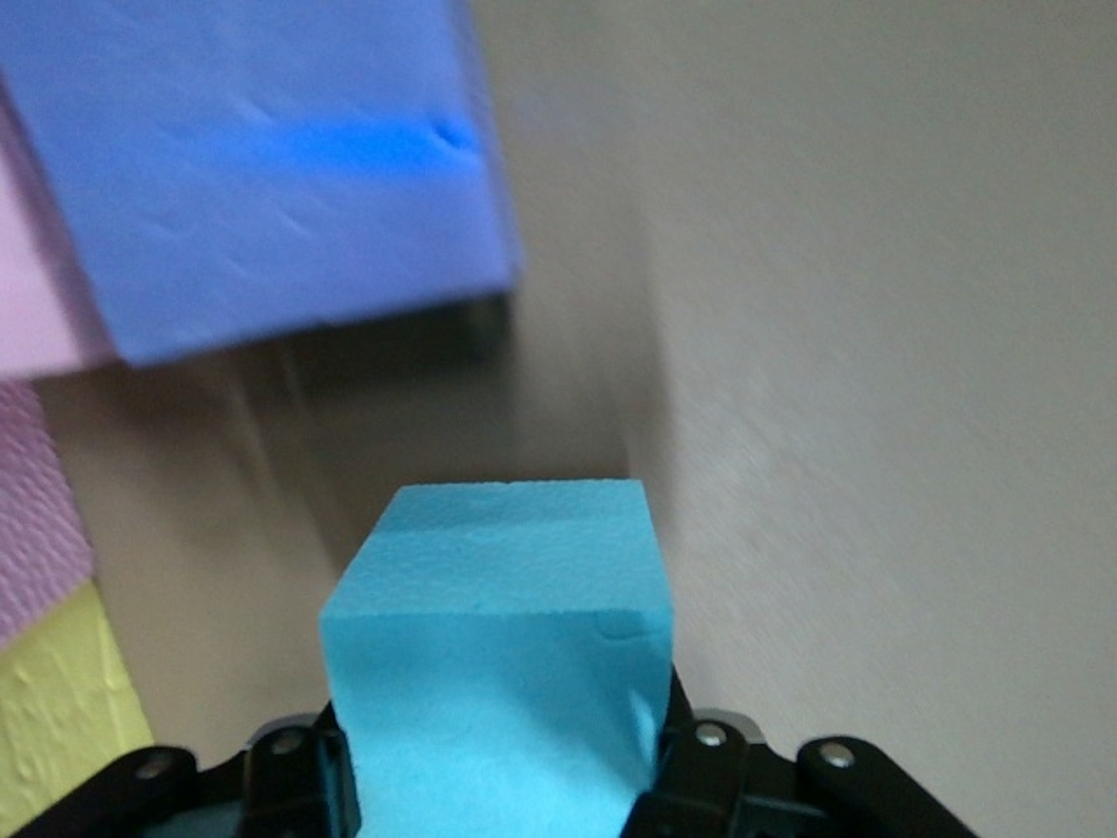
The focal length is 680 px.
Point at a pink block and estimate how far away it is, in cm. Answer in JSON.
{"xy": [44, 549], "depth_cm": 16.0}
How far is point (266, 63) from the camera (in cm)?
8.8
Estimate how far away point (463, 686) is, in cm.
11.3
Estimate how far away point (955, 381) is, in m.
0.166
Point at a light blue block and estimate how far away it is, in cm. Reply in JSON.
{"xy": [498, 615], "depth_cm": 10.9}
